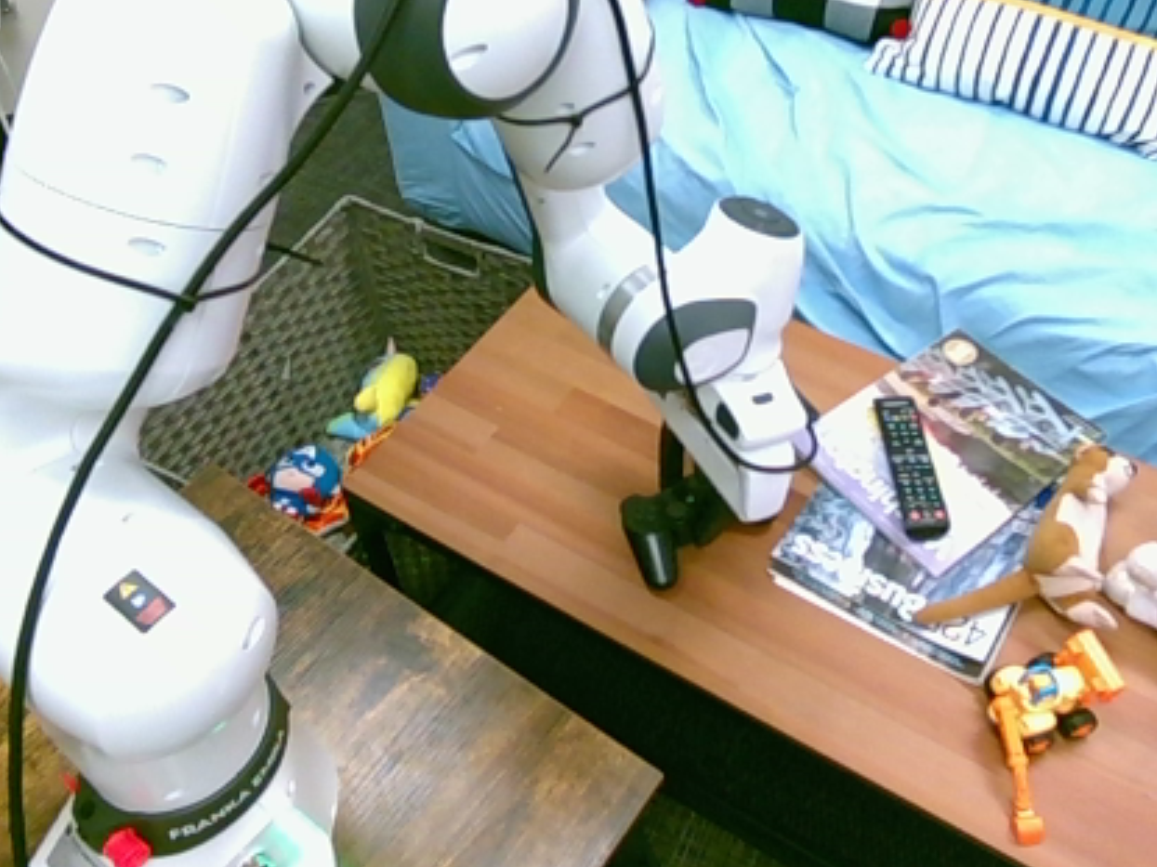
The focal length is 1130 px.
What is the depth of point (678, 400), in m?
1.044
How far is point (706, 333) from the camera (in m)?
0.839
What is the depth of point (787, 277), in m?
0.893
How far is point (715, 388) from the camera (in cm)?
94.1
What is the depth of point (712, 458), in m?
1.007
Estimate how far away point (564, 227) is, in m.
0.859
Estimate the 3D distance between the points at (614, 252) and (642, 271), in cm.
3.2
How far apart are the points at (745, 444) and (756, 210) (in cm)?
19.1
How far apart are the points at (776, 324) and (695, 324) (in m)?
0.109
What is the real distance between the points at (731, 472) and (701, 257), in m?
0.216
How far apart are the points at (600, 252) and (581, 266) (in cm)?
1.9
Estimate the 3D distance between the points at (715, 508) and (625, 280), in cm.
27.8
